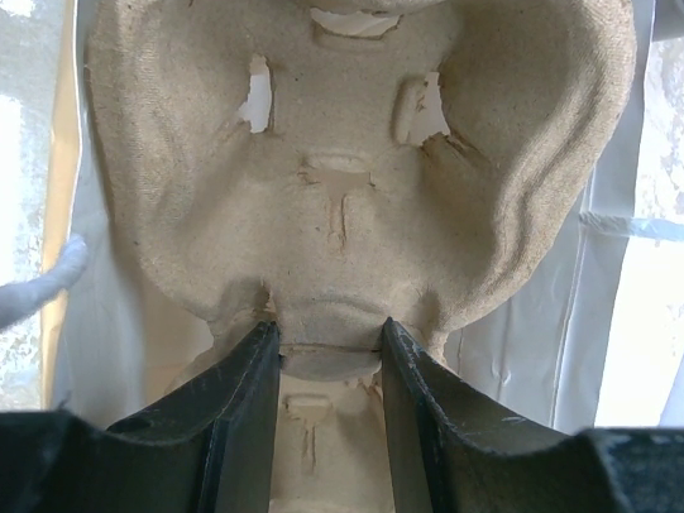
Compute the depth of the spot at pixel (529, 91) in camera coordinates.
I'd estimate 11.2 cm.

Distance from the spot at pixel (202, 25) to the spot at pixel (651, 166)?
That's roughly 50.5 cm.

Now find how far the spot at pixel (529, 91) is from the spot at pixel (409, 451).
I get 8.1 cm.

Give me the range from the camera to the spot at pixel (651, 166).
Somewhere near 48.5 cm.

